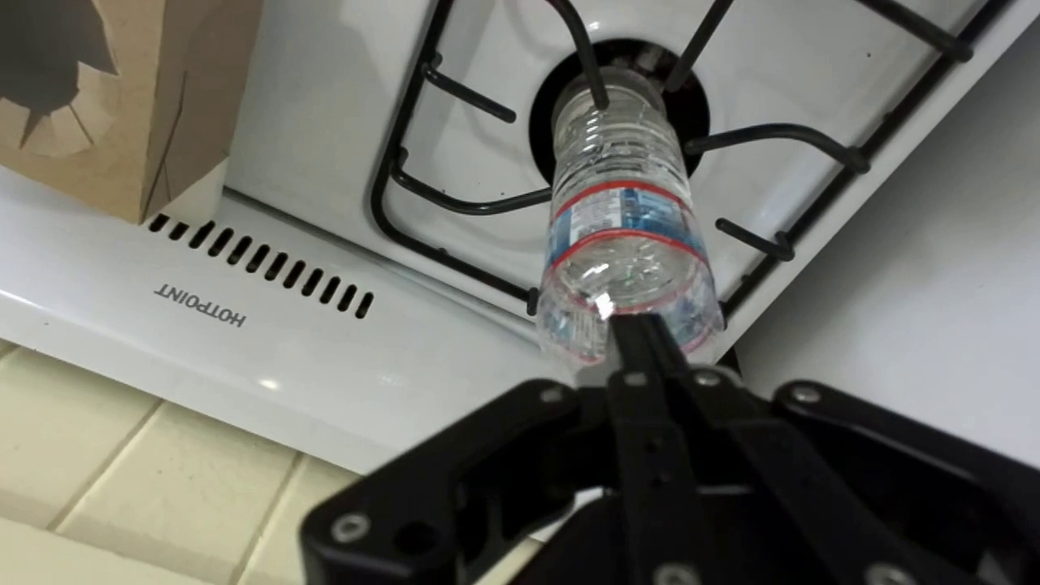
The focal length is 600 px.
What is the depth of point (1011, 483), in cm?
9.5
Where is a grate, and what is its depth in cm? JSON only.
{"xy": [301, 277], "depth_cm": 34.5}
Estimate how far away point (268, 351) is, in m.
0.319
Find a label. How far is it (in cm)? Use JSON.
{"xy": [622, 208], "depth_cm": 21.0}
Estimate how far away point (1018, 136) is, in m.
0.309
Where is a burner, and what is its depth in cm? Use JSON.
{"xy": [630, 54], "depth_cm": 31.9}
